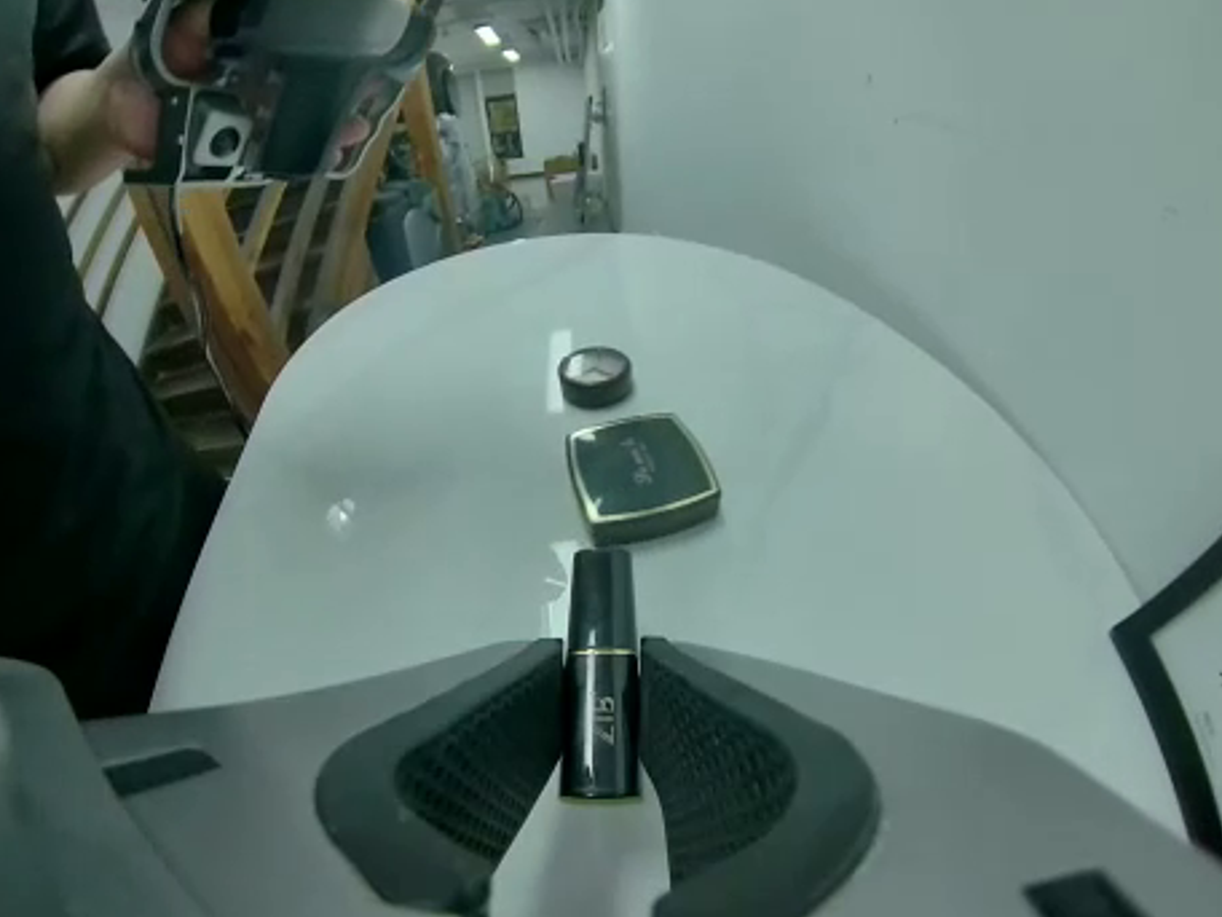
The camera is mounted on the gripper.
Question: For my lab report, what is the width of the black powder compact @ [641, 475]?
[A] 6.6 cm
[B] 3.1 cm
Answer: [A]

